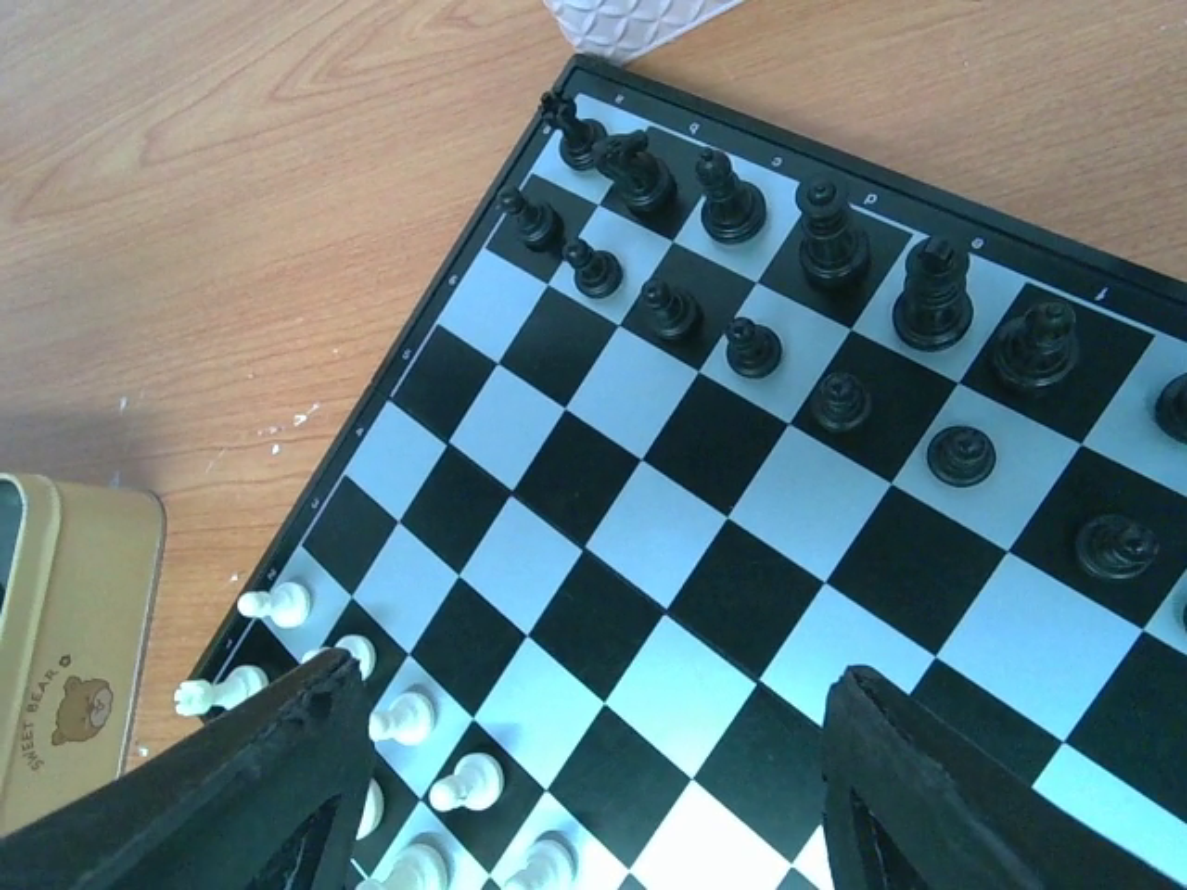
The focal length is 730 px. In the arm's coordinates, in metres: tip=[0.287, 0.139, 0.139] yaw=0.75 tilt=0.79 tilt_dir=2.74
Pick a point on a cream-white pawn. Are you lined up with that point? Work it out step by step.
Cream-white pawn: pixel (475, 783)
Where the gripper would land if lowered vertically: (766, 646)
Error right in the image ≈ -0.083 m
Error up in the image ≈ -0.039 m
Image right, in the arm's axes = (cos(yaw), sin(yaw)) = (cos(0.75), sin(0.75)) = (0.732, 0.682)
Image up, in the arm's axes = (-sin(yaw), cos(yaw)) = (-0.682, 0.732)
Move = error right · image right + error up · image up = -0.083 · (0.732, 0.682) + (-0.039) · (-0.682, 0.732) = (-0.034, -0.085) m
Goal = tip + move = (0.287, 0.139) + (-0.034, -0.085) = (0.253, 0.054) m
Distance to move = √((-0.034)² + (-0.085)²) = 0.092 m
Lined up (within 0.02 m)? 0.092 ≥ 0.02, so no
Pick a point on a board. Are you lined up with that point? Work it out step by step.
Board: pixel (596, 538)
Where the gripper would land if lowered vertically: (766, 646)
Error right in the image ≈ -0.049 m
Error up in the image ≈ 0.032 m
Image right, in the arm's axes = (cos(yaw), sin(yaw)) = (cos(0.75), sin(0.75)) = (0.732, 0.682)
Image up, in the arm's axes = (-sin(yaw), cos(yaw)) = (-0.682, 0.732)
Move = error right · image right + error up · image up = -0.049 · (0.732, 0.682) + 0.032 · (-0.682, 0.732) = (-0.058, -0.010) m
Goal = tip + move = (0.287, 0.139) + (-0.058, -0.010) = (0.229, 0.129) m
Distance to move = √((-0.058)² + (-0.010)²) = 0.059 m
Lined up (within 0.02 m)? 0.059 ≥ 0.02, so no
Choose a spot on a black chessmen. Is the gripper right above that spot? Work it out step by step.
Black chessmen: pixel (731, 212)
Where the gripper would land if lowered vertically: (766, 646)
Error right in the image ≈ 0.001 m
Error up in the image ≈ 0.122 m
Image right, in the arm's axes = (cos(yaw), sin(yaw)) = (cos(0.75), sin(0.75)) = (0.732, 0.682)
Image up, in the arm's axes = (-sin(yaw), cos(yaw)) = (-0.682, 0.732)
Move = error right · image right + error up · image up = 0.001 · (0.732, 0.682) + 0.122 · (-0.682, 0.732) = (-0.082, 0.090) m
Goal = tip + move = (0.287, 0.139) + (-0.082, 0.090) = (0.205, 0.229) m
Distance to move = √((-0.082)² + 0.090²) = 0.122 m
Lined up (within 0.02 m)? 0.122 ≥ 0.02, so no
